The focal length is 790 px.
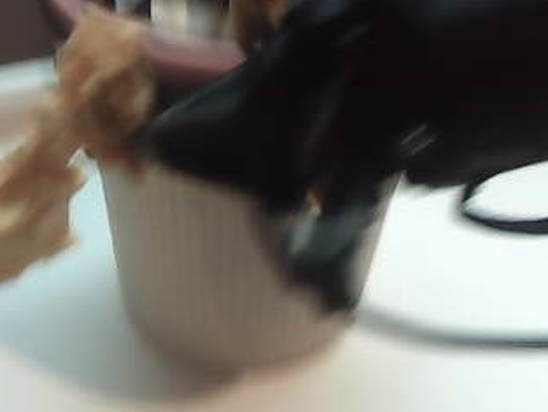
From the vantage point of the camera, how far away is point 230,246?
47.5 centimetres

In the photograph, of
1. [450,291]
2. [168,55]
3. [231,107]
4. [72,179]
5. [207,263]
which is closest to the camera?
[231,107]

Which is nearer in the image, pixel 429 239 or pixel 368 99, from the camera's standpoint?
pixel 368 99

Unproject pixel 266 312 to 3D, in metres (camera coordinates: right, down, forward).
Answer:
(-0.004, 0.070, 0.518)

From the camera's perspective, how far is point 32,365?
555 mm

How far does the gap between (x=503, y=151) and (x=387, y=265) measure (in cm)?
43.7

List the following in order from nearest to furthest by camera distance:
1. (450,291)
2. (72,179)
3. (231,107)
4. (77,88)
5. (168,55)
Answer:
(231,107) → (77,88) → (72,179) → (168,55) → (450,291)

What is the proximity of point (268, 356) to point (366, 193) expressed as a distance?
0.34 meters

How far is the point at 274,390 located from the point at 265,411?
0.066 ft

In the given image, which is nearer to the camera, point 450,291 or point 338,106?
point 338,106

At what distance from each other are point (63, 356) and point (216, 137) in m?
0.35

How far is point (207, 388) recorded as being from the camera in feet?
1.81

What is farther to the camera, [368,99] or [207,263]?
[207,263]

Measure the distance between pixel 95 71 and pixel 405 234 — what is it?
44.4 cm

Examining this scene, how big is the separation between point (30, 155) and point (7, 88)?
1.803 feet

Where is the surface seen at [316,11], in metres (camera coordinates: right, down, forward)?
(0.012, -0.059, 0.253)

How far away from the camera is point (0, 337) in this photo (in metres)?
0.57

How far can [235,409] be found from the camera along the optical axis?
53.8 centimetres

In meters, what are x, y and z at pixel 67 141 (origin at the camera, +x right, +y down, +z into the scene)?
(-0.082, -0.026, 0.315)

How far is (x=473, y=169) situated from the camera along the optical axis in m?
0.24

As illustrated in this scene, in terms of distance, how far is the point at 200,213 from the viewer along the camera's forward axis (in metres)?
0.46

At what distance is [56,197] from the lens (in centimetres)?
34.2

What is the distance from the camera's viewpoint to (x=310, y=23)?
0.818ft
